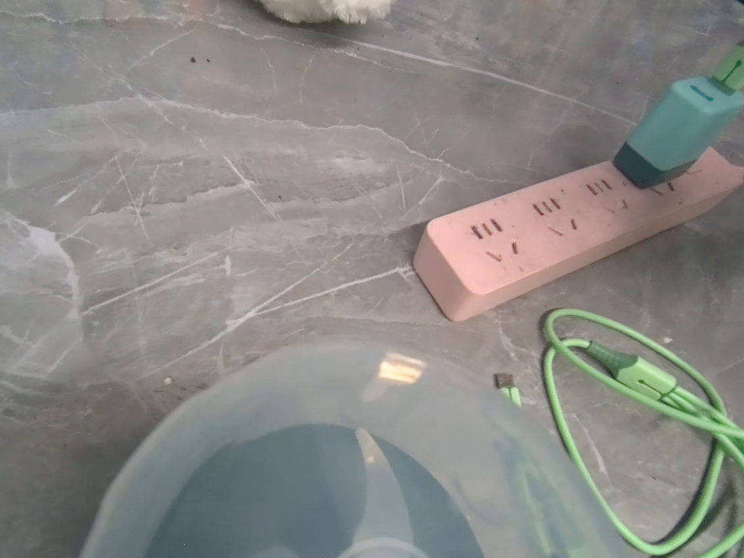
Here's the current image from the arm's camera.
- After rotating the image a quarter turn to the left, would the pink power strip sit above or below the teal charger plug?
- Below.
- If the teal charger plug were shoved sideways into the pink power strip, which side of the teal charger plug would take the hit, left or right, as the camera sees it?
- Left.
